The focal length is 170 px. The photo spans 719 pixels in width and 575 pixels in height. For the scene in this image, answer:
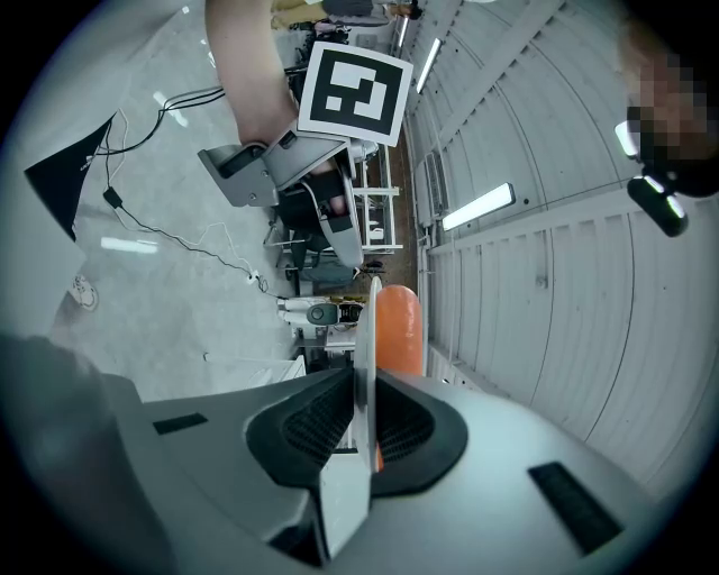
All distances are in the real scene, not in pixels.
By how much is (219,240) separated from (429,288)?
3.550m

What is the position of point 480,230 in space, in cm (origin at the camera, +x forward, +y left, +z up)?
(193.2, -159.1, 73.7)

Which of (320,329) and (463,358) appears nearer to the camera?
(463,358)

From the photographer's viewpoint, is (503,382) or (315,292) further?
(315,292)

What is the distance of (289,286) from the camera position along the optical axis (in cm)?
285.1

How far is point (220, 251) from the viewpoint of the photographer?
47.18 inches

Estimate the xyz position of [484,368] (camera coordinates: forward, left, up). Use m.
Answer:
(1.850, -1.665, -1.110)

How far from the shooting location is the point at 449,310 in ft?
9.150

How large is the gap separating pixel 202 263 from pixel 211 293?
24.8 centimetres

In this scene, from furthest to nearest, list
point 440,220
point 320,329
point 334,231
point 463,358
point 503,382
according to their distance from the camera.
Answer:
point 320,329
point 440,220
point 463,358
point 503,382
point 334,231

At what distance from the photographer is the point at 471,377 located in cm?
192.2

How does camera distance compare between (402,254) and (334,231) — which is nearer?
(334,231)

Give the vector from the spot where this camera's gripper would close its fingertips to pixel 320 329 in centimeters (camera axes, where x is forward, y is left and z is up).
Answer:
(318.7, 78.5, -81.6)

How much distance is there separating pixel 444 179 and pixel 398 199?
107.0 centimetres

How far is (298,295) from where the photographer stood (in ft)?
10.373

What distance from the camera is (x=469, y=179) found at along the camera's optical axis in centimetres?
196.8

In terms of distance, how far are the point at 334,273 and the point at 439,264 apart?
1.995 meters

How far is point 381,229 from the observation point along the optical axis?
9.016 feet

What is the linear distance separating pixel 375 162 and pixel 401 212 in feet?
4.023

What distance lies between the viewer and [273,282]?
7.406 feet

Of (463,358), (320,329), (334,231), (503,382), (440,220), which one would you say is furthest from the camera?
(320,329)

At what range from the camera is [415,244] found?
3314 mm

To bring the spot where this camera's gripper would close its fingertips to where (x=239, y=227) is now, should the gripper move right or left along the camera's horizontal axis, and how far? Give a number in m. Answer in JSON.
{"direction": "left", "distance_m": 1.209}

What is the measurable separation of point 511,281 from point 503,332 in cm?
60.3

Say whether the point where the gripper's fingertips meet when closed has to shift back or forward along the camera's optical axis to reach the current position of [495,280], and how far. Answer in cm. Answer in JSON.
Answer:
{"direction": "forward", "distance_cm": 162.6}

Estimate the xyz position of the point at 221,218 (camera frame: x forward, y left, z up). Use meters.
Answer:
(1.179, 1.200, 0.588)

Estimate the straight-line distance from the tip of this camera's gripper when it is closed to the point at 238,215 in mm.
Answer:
1942
